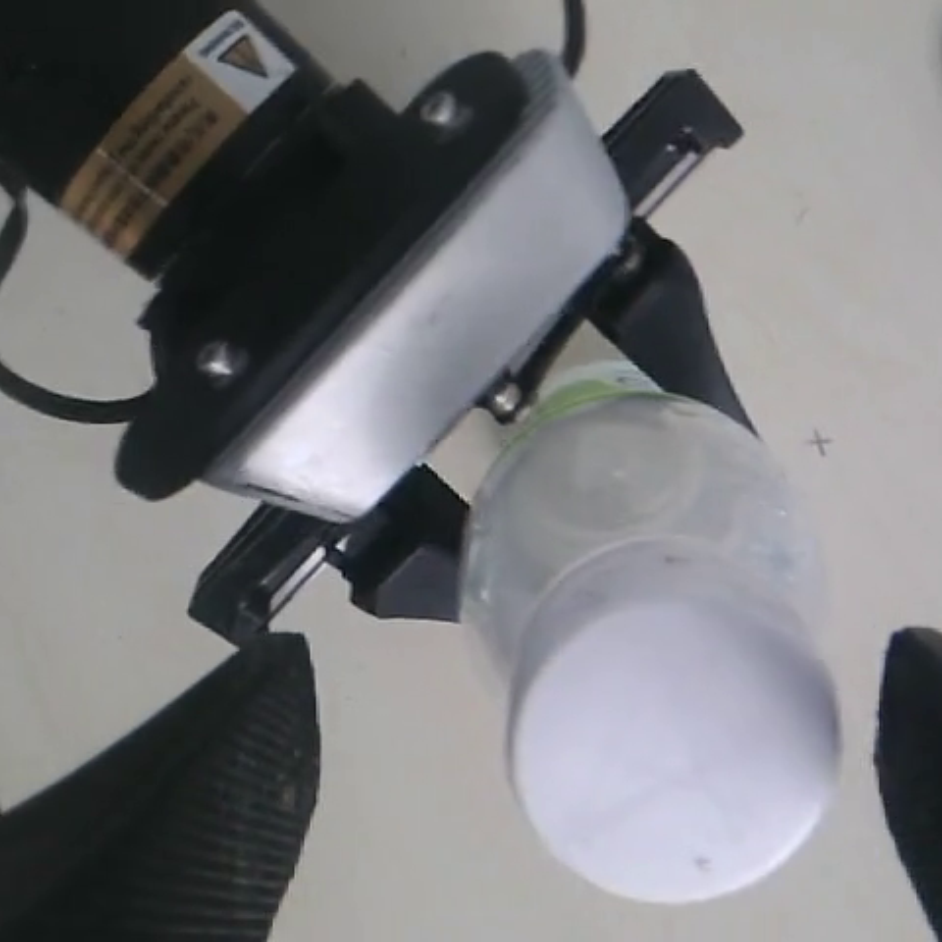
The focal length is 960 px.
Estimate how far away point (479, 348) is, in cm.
13.9
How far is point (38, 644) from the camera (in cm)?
35.2
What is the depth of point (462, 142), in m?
0.131
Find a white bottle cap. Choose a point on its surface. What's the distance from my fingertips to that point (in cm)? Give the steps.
Where the fingertips would meet: at (603, 705), depth ≈ 12.0 cm
White bottle cap: at (678, 740), depth ≈ 11.7 cm
Ahead = object depth − fingertip depth = 11.7 − 12.0 = -0.3 cm
Right of the fingertips ≈ 0.9 cm
Down from the fingertips ≈ 0.3 cm
Total distance = √(ahead² + right² + down²) = √((-0.3)² + 0.9² + 0.3²) = 1.0 cm
